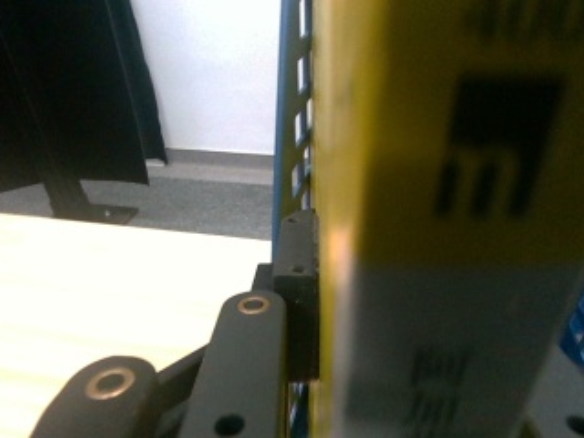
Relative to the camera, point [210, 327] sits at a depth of 11.6 inches.
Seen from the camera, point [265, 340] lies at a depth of 2.6 inches.
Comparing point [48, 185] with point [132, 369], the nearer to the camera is point [132, 369].
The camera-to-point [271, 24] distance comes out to 59.6 inches.
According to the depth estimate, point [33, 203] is 66.9 inches from the camera.
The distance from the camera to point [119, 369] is 2.5 inches.
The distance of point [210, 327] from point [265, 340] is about 9.6 inches.
